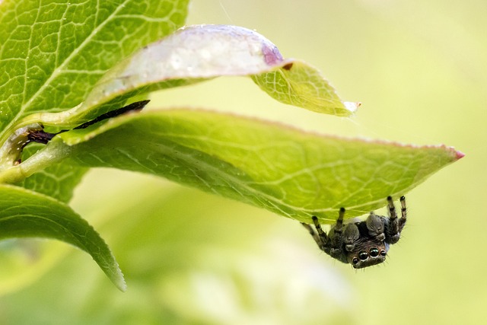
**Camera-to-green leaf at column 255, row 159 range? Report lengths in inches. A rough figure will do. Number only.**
3

